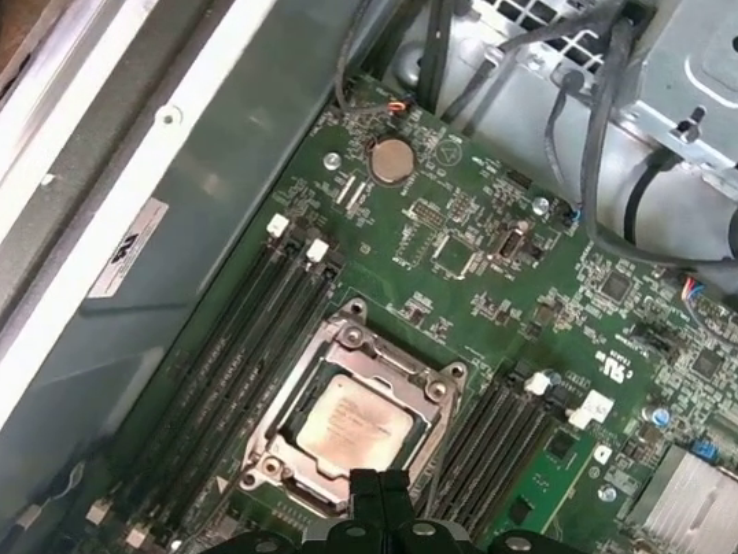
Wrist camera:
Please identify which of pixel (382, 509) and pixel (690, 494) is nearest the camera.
pixel (382, 509)
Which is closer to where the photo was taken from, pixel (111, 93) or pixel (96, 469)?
pixel (111, 93)
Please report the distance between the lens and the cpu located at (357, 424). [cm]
24.4
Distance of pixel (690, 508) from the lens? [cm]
25.3
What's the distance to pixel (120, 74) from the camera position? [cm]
10.1
